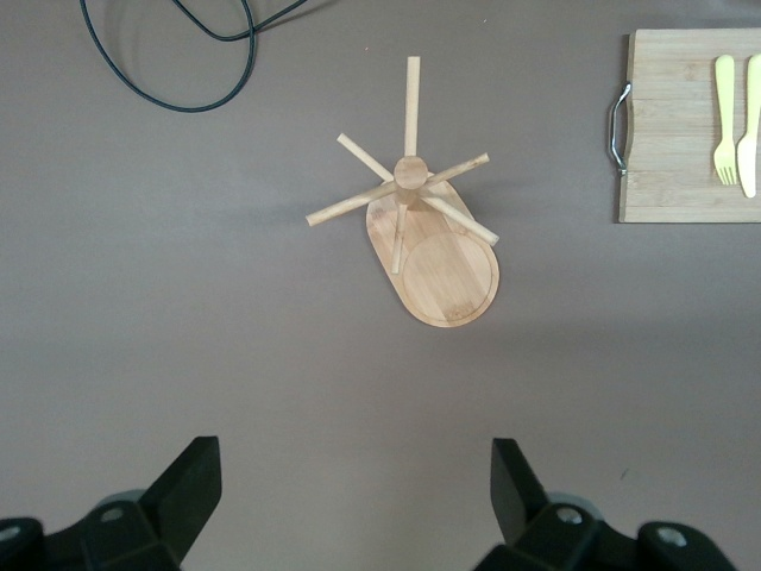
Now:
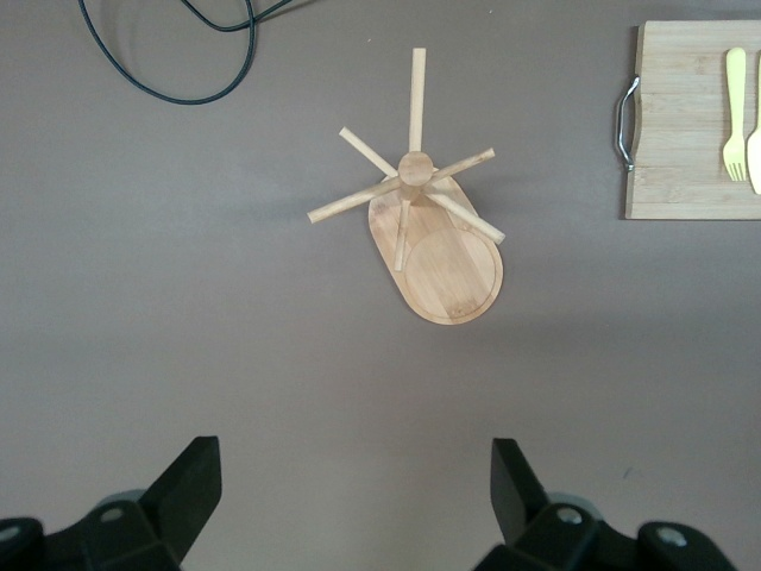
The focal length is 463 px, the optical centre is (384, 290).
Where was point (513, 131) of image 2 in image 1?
[507, 137]
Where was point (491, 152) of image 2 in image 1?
[486, 157]
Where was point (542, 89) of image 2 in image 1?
[536, 96]
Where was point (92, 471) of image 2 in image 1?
[93, 474]
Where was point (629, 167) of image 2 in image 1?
[622, 171]
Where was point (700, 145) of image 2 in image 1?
[692, 150]
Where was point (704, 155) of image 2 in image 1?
[695, 159]
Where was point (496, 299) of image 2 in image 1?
[492, 301]
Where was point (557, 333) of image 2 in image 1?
[553, 335]
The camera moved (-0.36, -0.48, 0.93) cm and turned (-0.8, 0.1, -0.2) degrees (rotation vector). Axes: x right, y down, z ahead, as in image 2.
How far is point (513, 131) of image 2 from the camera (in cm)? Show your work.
Match in image 1: (507, 137)
Lens distortion: small
Without the rotation = (507, 137) rotated by (0.8, -0.1, 0.2) degrees = (507, 130)
Shift in x = 507 - 513 = -6 px, too small to triangulate
Depth ≈ 59.2 cm
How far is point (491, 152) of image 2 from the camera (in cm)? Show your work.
Match in image 1: (486, 157)
Lens distortion: small
Without the rotation = (486, 157) rotated by (0.8, -0.1, 0.2) degrees = (486, 150)
Shift in x = 486 - 491 = -5 px, too small to triangulate
Depth ≈ 44.4 cm
